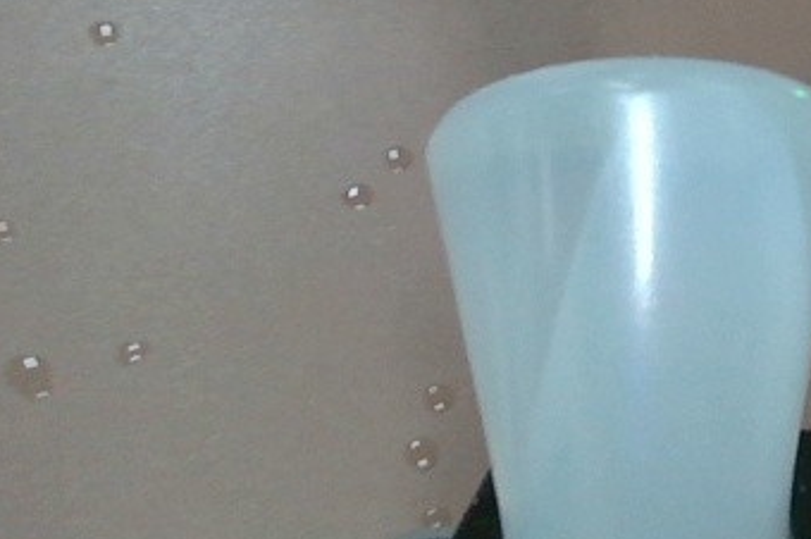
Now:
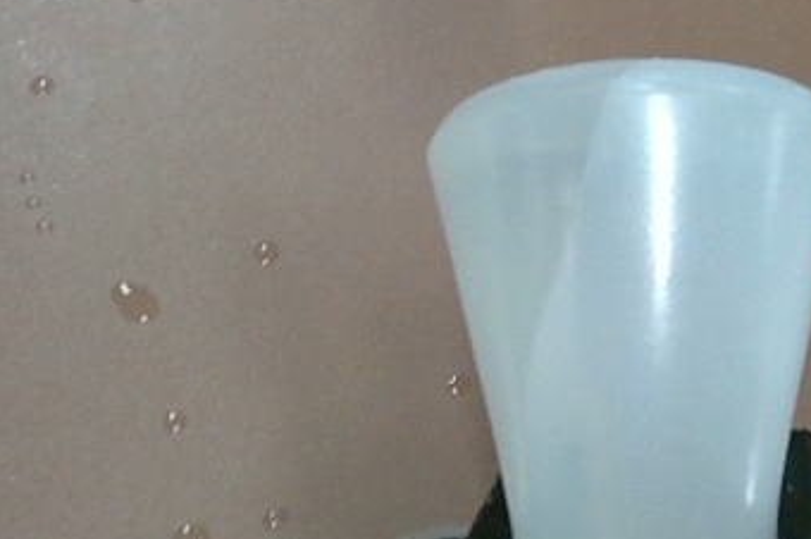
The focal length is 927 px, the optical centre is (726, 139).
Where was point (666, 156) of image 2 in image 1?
moved
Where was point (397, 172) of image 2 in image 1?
out of view
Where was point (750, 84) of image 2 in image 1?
moved
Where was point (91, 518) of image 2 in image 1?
out of view
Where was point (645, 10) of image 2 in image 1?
out of view
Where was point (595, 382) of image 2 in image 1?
moved
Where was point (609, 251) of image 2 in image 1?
moved
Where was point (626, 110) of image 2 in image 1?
moved
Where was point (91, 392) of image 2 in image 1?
out of view
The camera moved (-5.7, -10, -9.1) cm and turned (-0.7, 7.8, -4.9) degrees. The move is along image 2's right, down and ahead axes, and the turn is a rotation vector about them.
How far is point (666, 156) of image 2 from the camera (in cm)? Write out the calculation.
Match in image 1: it moved, so can't triangulate
Depth by eye ≈ 12.4 cm
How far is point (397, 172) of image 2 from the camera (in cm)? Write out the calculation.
Match in image 1: out of view, so can't triangulate
Depth by eye ≈ 39.5 cm
